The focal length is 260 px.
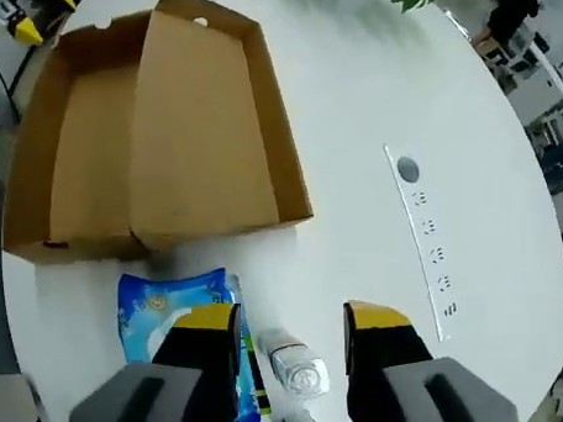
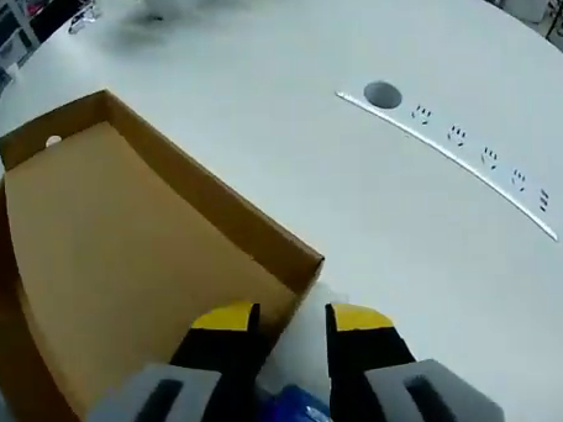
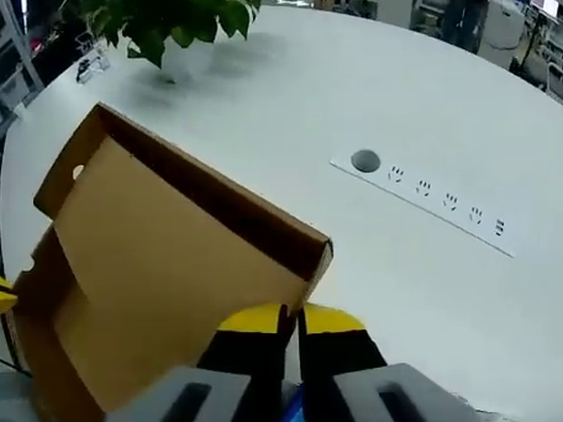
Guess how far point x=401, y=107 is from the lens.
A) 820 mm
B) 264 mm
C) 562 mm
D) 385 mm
D
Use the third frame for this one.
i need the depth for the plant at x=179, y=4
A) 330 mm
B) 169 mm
A
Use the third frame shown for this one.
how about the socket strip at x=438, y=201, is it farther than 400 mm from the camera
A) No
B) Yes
A
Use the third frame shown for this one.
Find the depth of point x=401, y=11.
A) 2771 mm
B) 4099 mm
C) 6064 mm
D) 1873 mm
D
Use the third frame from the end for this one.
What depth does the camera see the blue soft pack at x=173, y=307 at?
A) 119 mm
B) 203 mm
B
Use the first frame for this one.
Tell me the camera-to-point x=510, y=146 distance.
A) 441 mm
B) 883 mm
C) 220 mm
A
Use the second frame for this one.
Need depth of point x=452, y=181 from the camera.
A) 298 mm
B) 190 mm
B
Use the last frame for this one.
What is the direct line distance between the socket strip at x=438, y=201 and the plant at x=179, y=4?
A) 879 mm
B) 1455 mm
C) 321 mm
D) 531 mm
D
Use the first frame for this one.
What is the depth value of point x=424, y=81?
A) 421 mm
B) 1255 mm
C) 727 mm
A
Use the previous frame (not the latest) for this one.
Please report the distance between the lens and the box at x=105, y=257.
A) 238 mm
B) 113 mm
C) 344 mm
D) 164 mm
D
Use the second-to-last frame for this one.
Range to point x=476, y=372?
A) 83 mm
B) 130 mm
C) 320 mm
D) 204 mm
B
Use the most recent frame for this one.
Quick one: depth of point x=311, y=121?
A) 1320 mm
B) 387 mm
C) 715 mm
B
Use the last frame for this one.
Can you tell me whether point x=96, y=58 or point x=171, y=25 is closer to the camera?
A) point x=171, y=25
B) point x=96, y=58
A
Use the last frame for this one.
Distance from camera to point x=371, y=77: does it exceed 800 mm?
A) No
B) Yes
A
